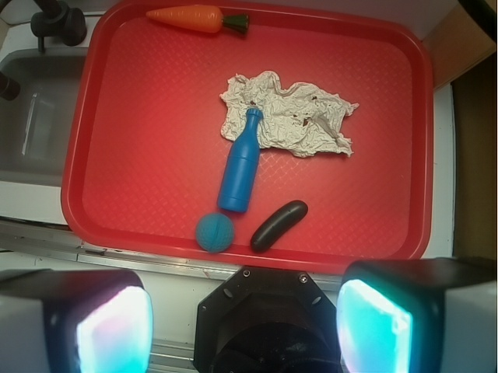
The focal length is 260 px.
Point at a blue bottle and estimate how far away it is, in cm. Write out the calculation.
Position in the image: (243, 161)
Endpoints: (231, 210), (255, 108)
Size in the image = sqrt((255 - 231)^2 + (210 - 108)^2) = 105 px
Real size ≈ 10.9 cm
Distance from the camera = focal length * real size / size in the image = 260 * 10.9 / 105 = 27.0 cm
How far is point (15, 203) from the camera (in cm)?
29.2
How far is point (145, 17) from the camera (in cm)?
30.5
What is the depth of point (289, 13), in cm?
29.0
